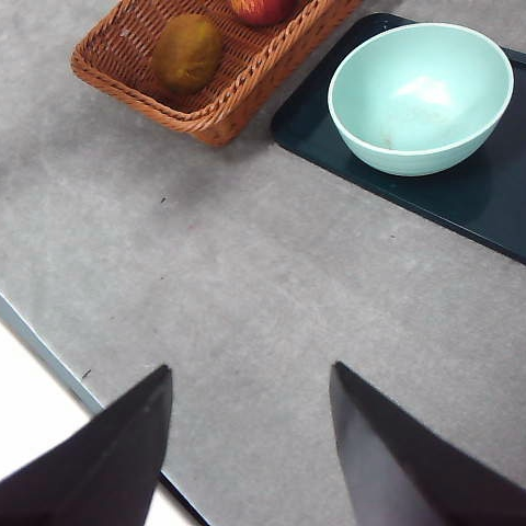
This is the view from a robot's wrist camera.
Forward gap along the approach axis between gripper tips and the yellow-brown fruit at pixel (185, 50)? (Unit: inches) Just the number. 14.6
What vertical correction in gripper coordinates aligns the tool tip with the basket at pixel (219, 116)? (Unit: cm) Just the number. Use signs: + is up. 3.9
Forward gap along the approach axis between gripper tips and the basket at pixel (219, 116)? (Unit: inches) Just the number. 11.4
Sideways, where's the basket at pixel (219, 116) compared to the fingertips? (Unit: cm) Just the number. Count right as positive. -2.3
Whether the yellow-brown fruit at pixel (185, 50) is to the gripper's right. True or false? false
